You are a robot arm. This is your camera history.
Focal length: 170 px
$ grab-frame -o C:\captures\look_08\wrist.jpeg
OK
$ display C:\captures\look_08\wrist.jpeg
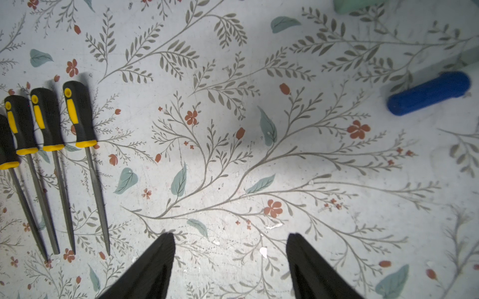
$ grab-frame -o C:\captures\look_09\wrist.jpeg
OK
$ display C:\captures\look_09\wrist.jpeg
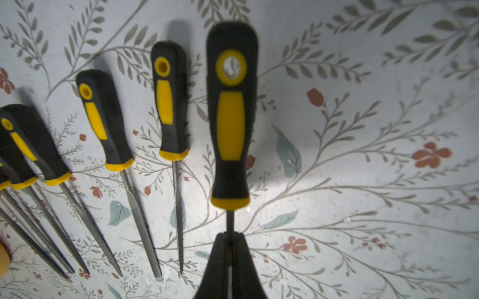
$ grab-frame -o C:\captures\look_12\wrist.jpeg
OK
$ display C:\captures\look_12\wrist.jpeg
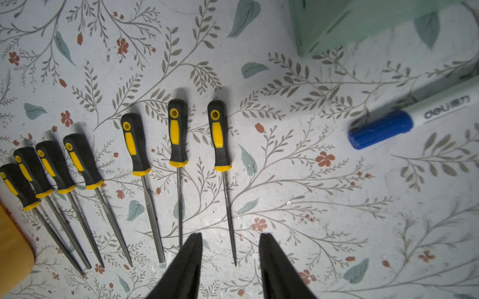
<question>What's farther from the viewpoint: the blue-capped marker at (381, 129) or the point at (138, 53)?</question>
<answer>the point at (138, 53)</answer>
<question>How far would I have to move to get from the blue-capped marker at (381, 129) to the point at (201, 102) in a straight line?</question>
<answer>153 millimetres</answer>
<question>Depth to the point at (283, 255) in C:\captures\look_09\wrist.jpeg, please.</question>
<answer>130 millimetres</answer>
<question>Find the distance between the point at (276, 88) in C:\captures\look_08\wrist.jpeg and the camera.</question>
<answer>144 millimetres</answer>
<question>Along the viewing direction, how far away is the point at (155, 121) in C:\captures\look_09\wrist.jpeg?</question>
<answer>116 millimetres</answer>
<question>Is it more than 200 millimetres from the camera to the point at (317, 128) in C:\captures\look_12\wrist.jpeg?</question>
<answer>no</answer>
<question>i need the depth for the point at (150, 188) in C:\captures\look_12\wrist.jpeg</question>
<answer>199 millimetres</answer>
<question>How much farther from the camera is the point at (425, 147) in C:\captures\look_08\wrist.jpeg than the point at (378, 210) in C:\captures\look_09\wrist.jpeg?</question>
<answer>24 millimetres</answer>
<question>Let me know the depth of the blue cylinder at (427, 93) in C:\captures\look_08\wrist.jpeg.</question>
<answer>113 millimetres</answer>
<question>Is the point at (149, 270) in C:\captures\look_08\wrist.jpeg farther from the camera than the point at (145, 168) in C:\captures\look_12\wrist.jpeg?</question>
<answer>no</answer>
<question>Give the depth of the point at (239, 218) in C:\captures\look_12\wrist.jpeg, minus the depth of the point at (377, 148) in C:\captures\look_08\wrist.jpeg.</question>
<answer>54 millimetres</answer>
